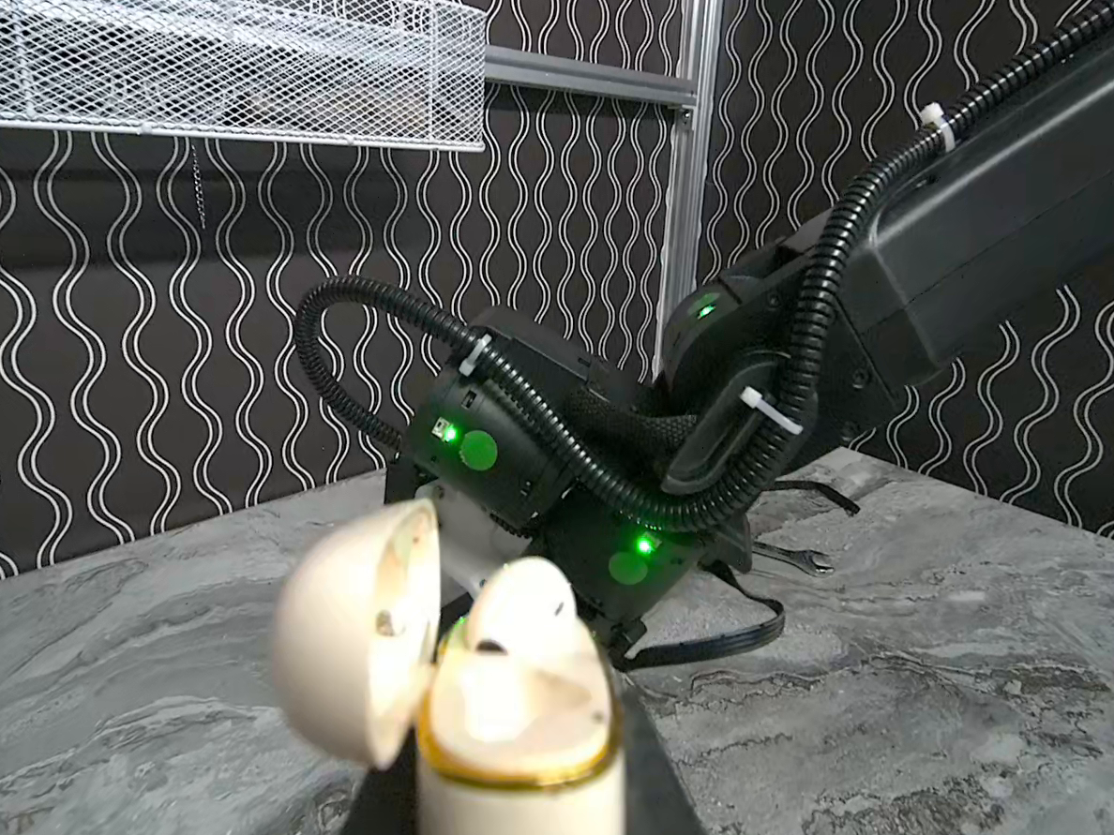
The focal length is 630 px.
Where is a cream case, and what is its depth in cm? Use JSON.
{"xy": [509, 709], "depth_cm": 6.8}
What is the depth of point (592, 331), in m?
0.918
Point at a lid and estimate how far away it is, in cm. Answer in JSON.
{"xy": [353, 644], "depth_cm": 7.0}
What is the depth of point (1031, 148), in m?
0.192
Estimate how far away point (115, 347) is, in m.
0.533
